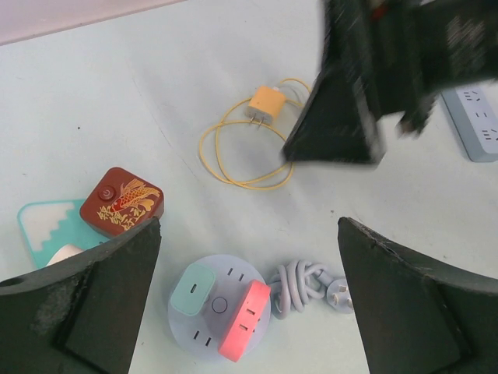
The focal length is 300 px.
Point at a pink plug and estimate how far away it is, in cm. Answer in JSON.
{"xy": [245, 323], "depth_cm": 23.7}
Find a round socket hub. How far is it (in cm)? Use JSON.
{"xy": [219, 306], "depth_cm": 29.5}
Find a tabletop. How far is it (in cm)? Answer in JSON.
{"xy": [117, 117], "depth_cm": 41.6}
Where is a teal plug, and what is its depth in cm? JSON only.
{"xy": [192, 288], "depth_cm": 26.1}
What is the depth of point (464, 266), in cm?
36.2
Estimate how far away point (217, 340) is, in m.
0.28
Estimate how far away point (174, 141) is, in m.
0.41
